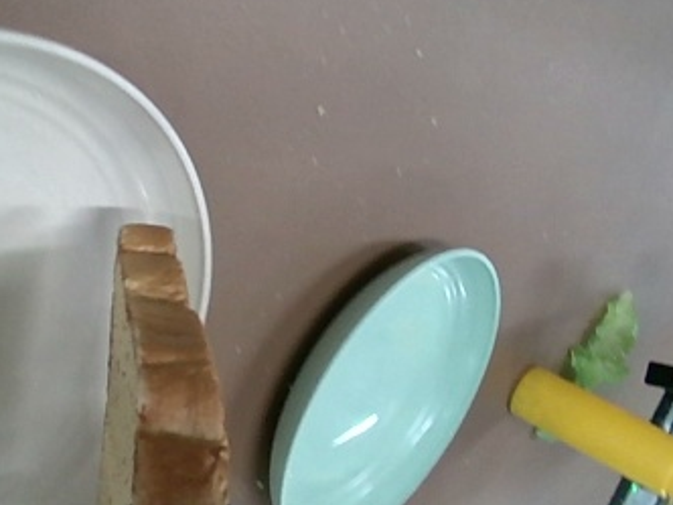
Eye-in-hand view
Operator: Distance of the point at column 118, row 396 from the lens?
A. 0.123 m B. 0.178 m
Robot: B. 0.178 m
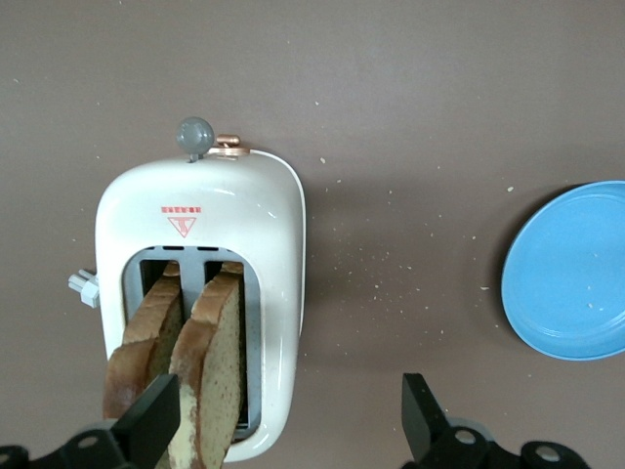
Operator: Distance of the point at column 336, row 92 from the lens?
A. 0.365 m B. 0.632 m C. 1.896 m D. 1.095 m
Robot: A. 0.365 m
